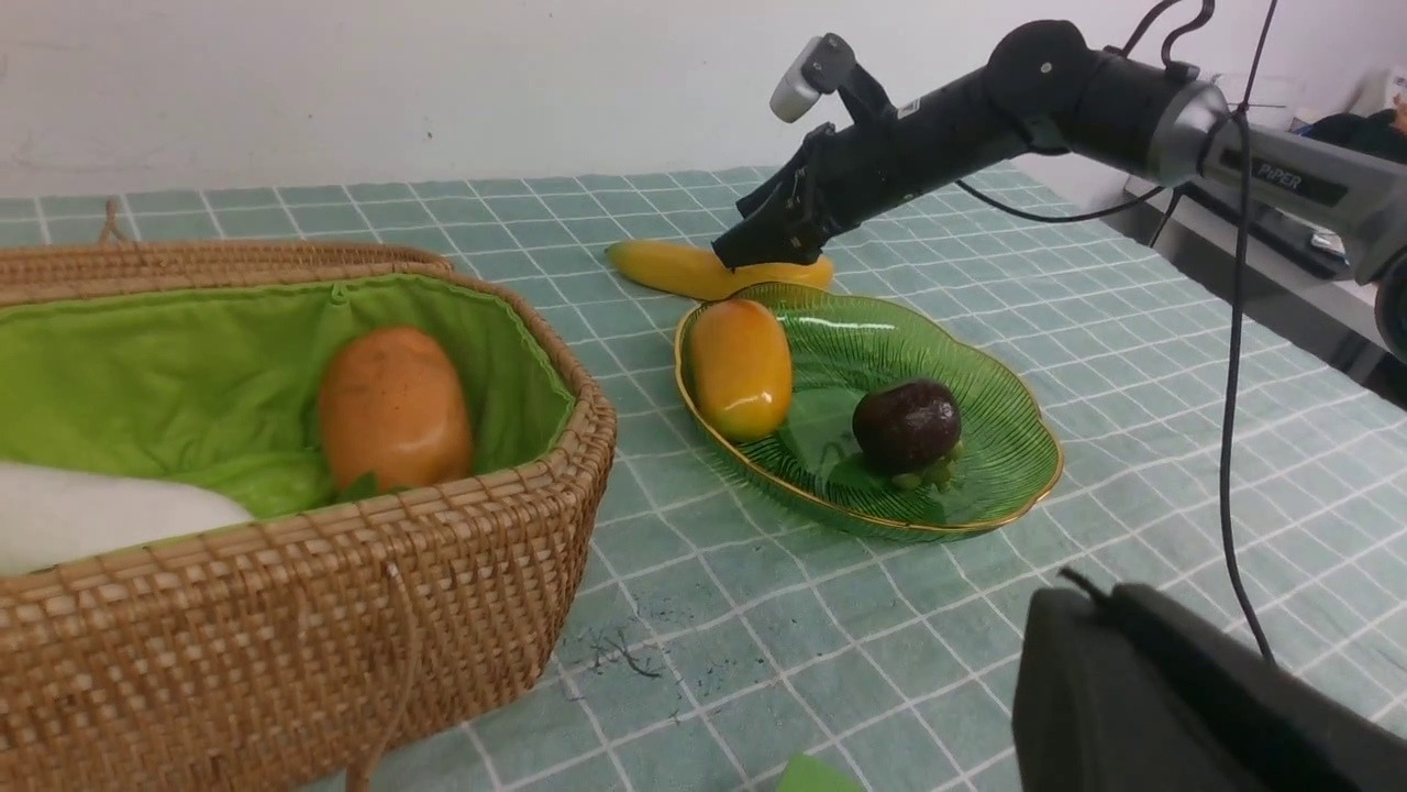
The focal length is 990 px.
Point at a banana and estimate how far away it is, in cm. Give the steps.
Location: (672, 267)
Edge pixels: (612, 263), (828, 285)
Span in pixels = √((828 - 612)² + (285 - 263)²) = 217 px
Physical span ≈ 16.5 cm
Distance from the camera = focal length · physical span / span in pixels = 990 · 16.5 / 217 = 75.3 cm
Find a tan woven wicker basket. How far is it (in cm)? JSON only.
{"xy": [242, 656], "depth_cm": 31.3}
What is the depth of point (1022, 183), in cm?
119.7
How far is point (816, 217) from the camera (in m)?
0.652
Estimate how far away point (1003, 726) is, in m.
0.495
